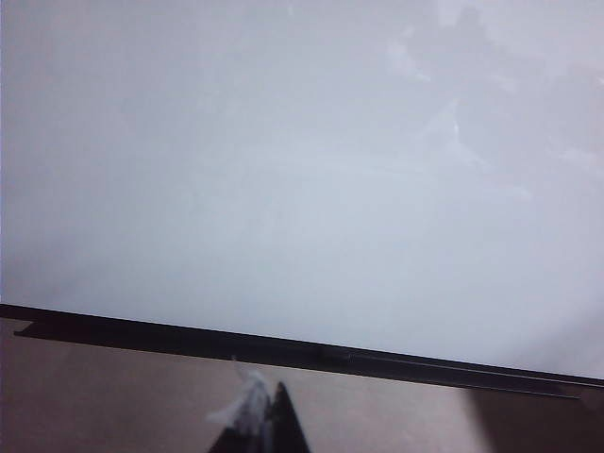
The straight-line distance between the gripper tips and the whiteboard at pixel (372, 175) is 13 inches.
